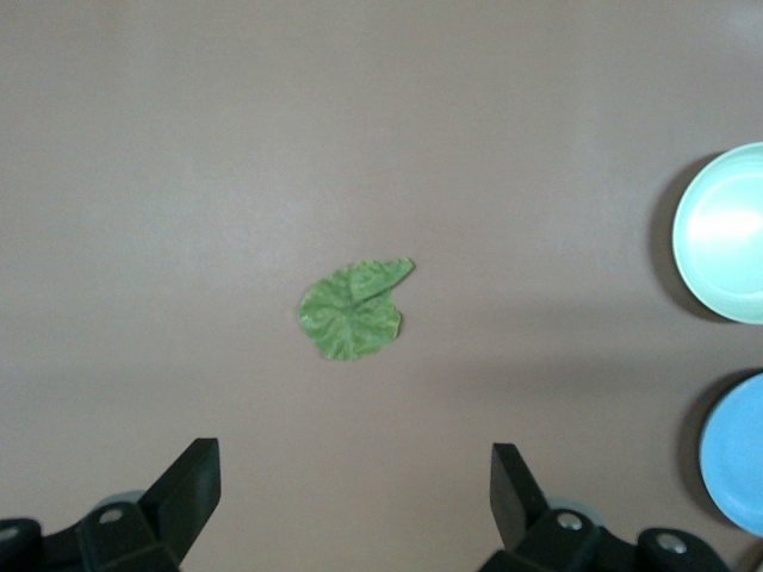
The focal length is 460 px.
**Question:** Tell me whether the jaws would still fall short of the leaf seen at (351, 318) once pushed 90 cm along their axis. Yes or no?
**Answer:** No.

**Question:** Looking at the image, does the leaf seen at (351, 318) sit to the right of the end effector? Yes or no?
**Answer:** No.

